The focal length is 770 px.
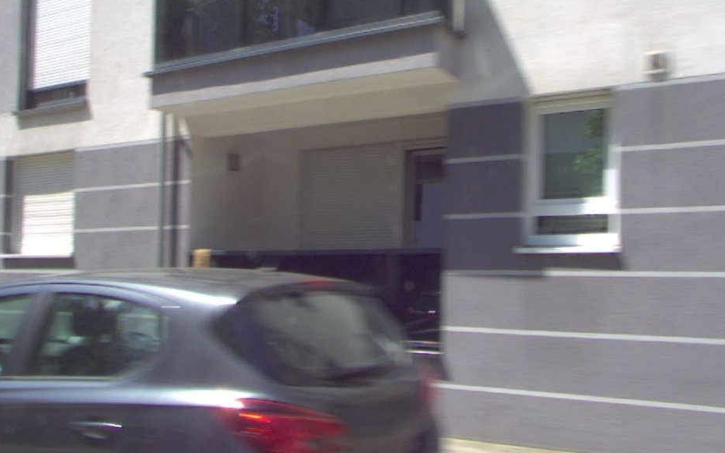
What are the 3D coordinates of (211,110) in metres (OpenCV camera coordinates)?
(-1.69, -1.24, 8.53)

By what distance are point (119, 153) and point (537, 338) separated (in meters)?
5.56

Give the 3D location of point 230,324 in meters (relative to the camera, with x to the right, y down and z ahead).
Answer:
(-0.52, 0.37, 2.96)

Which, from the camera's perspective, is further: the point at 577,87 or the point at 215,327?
the point at 577,87

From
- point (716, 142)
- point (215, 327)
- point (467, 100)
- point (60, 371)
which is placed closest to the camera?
point (215, 327)

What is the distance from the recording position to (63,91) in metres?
10.2

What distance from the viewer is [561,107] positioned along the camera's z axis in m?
7.00

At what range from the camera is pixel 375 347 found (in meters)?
3.83

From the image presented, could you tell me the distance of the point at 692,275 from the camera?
20.3 ft

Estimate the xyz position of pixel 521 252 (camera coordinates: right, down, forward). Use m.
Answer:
(1.40, 0.22, 6.83)

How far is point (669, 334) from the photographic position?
622 centimetres

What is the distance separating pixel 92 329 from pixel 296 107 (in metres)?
4.95

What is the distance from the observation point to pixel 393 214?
9.25m

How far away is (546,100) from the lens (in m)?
7.02

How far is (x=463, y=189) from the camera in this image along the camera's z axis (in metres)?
7.12

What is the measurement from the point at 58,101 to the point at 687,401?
837cm

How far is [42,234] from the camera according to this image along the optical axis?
33.6 feet

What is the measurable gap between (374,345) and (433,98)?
3.97m

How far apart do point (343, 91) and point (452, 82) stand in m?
1.10

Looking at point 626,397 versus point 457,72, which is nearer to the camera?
point 626,397

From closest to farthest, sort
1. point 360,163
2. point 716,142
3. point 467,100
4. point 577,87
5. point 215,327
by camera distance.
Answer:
point 215,327 → point 716,142 → point 577,87 → point 467,100 → point 360,163

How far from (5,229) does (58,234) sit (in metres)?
0.94

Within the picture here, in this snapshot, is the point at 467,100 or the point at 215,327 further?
the point at 467,100
